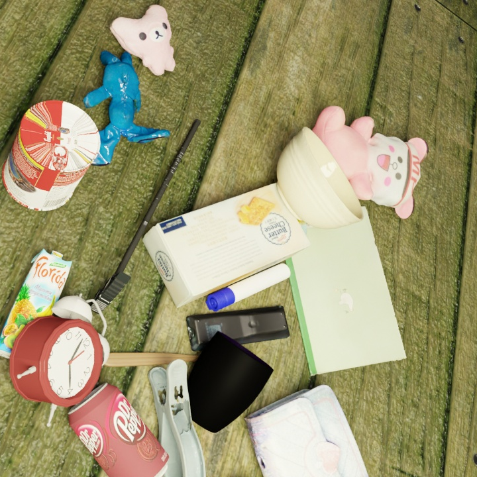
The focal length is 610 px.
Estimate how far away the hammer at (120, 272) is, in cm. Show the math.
Edge pixels: (200, 123), (95, 305)
Real span across the line of sight ≈ 27.1 cm
Span in pixels = sqrt((200 - 95)^2 + (305 - 123)^2) = 210 px
Depth = focal length * real span / span in pixels = 610 * 27.1 / 210 = 78.7 cm
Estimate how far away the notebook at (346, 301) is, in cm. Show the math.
Edge pixels: (311, 227), (349, 369)
Real span across the line of sight ≈ 22.3 cm
Span in pixels = sqrt((349 - 311)^2 + (369 - 227)^2) = 147 px
Depth = focal length * real span / span in pixels = 610 * 22.3 / 147 = 92.5 cm
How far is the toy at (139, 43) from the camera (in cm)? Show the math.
Edge pixels: (149, 6), (173, 70)
Real span across the line of sight ≈ 9.8 cm
Span in pixels = sqrt((173 - 149)^2 + (70 - 6)^2) = 68 px
Depth = focal length * real span / span in pixels = 610 * 9.8 / 68 = 87.9 cm
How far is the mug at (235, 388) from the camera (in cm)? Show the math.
Edge pixels: (246, 348), (194, 422)
Real span across the line of sight ≈ 11.0 cm
Span in pixels = sqrt((246 - 194)^2 + (422 - 348)^2) = 90 px
Depth = focal length * real span / span in pixels = 610 * 11.0 / 90 = 74.6 cm
